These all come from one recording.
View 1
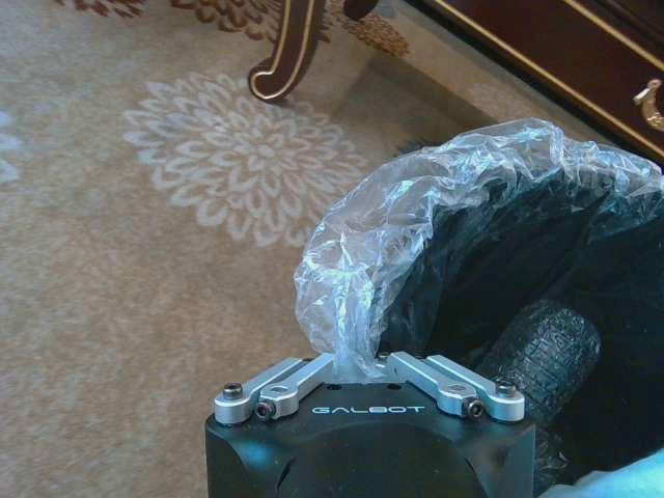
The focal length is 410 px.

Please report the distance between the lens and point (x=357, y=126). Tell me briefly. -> Somewhere near 94.1 cm.
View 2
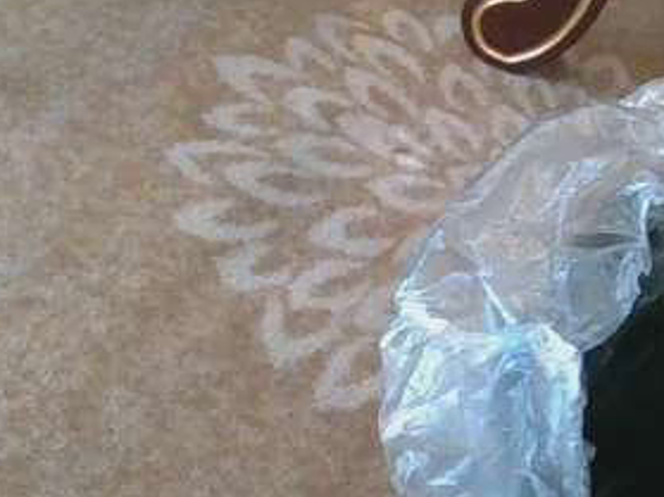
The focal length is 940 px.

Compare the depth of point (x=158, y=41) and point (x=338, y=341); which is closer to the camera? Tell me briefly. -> Point (x=338, y=341) is closer to the camera.
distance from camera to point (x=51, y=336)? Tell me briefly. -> Close to 49.0 cm.
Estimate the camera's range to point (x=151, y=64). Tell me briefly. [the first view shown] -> Looks like 75.1 cm.
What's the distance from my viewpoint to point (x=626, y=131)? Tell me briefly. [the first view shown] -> Maybe 68.8 cm.
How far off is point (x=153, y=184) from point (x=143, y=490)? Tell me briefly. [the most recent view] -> They're about 20.0 cm apart.
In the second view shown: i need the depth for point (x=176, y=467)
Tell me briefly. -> Close to 45.2 cm.
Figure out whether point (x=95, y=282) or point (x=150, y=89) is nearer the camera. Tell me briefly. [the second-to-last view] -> It's point (x=95, y=282).
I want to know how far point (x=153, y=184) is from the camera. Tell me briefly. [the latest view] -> 57.5 cm from the camera.
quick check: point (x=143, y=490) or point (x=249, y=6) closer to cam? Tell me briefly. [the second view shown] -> Point (x=143, y=490) is closer.
